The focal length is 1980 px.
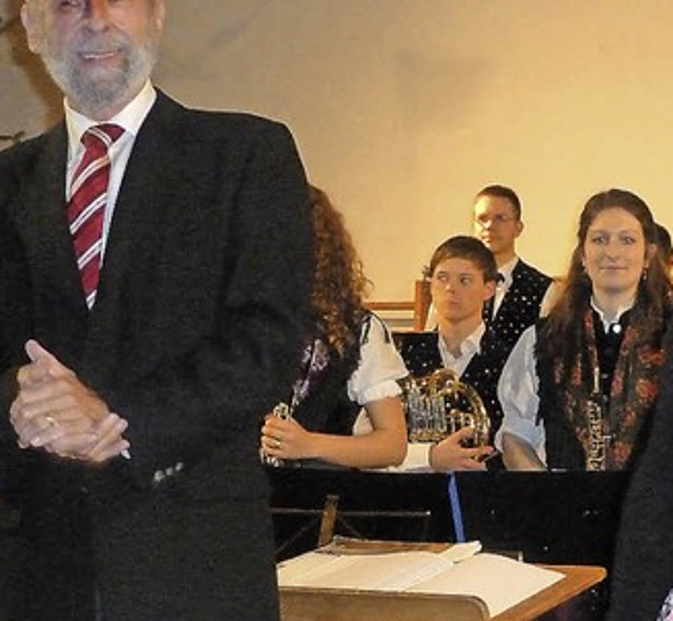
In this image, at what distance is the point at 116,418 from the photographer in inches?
87.3

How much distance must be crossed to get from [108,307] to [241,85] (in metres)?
7.11

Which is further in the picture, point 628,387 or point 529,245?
point 529,245

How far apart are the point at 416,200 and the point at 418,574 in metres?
5.99

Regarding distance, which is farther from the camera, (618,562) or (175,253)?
(175,253)

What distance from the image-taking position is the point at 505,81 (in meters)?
8.77

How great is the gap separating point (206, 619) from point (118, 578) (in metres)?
0.11

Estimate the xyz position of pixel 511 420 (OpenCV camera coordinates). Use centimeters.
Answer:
(45, 28, 510)

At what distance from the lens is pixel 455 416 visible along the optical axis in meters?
5.33

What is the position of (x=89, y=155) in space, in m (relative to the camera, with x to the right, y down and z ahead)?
(-0.31, -0.19, 2.46)

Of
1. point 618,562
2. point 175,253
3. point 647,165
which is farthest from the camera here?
point 647,165

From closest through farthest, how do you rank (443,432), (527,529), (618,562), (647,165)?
(618,562), (527,529), (443,432), (647,165)

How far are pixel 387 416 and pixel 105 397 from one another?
2.21 metres

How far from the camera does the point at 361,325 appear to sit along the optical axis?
4.49m

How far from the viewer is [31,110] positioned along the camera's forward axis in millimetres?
9863

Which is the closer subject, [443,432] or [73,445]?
[73,445]

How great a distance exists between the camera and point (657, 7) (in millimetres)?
8463

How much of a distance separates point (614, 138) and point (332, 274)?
4.31m

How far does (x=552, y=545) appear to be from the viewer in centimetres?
411

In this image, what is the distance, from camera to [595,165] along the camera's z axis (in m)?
8.54

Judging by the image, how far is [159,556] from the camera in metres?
2.26

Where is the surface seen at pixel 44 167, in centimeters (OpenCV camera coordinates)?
(-36, -18, 248)

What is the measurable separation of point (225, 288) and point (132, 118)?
10.5 inches
